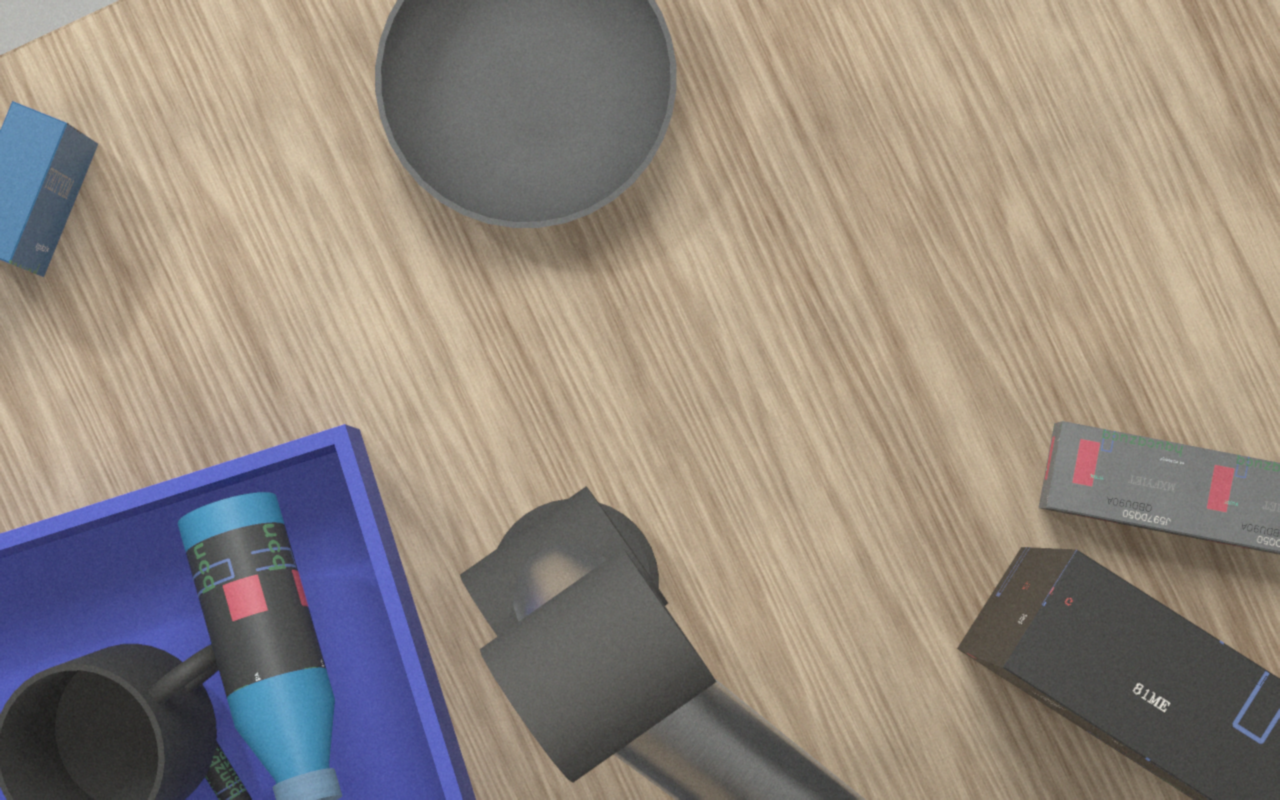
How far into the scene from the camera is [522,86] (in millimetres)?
1601

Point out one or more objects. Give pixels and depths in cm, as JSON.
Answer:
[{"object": "bottle", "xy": [264, 640], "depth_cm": 148.4}, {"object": "mug", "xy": [109, 728], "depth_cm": 158.0}]

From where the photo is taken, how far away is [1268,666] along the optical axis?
159.0cm

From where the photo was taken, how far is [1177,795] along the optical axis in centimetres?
158.8

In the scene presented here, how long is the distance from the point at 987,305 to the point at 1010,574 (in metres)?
0.137

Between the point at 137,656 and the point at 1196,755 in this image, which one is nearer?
the point at 1196,755

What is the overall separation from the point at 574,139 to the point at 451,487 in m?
0.184

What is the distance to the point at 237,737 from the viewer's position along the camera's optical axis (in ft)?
5.217

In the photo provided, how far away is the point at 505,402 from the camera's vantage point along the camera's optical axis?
1599 mm

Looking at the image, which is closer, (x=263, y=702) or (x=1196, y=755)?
(x=1196, y=755)

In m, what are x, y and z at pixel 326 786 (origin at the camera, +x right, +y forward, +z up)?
(-0.145, 1.482, -0.179)

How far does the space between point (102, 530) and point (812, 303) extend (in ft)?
1.219

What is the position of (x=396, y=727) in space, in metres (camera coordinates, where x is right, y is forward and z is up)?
(-0.121, 1.590, -0.163)

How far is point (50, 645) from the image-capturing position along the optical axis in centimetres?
159.3

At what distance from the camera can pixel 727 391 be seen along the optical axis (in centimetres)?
159.8

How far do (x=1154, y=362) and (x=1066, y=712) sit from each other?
0.747ft

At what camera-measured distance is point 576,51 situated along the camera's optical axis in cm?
160.1

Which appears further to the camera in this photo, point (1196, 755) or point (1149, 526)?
point (1149, 526)
